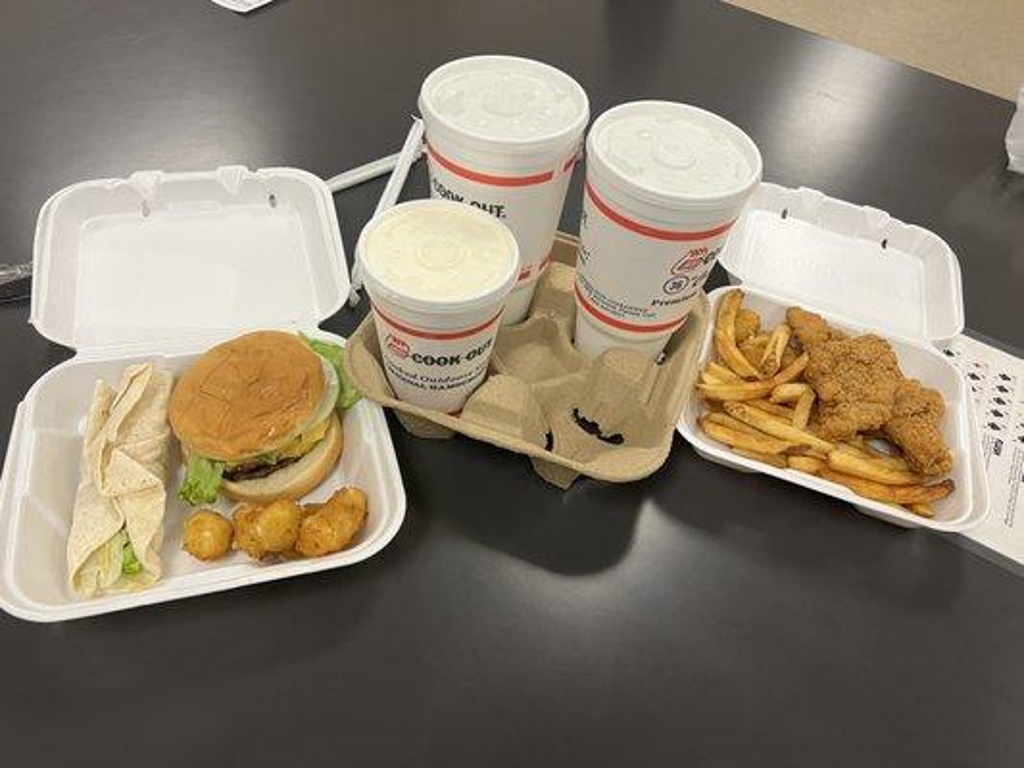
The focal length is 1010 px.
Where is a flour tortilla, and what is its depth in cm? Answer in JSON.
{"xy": [121, 484], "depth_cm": 55.9}
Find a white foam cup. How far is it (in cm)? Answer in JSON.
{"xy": [506, 150], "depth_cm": 53.2}
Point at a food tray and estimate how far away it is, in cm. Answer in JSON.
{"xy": [556, 388], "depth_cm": 60.9}
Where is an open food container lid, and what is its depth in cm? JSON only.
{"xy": [185, 258], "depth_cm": 69.6}
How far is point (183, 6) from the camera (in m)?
0.929
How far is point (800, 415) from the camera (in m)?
0.631
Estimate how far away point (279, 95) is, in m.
0.849
